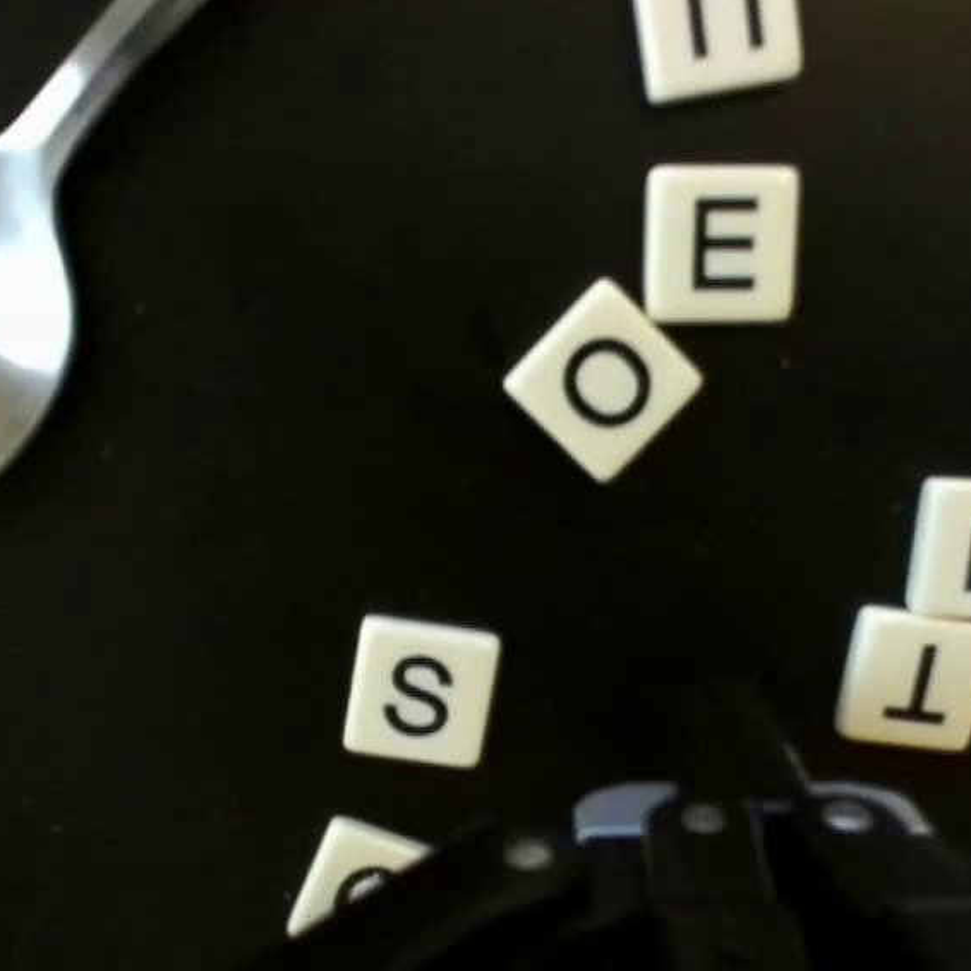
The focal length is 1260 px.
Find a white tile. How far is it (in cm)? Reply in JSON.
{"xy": [601, 381], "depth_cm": 16.1}
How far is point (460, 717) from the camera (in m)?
0.171
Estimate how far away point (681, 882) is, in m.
0.113
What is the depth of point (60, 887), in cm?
17.4
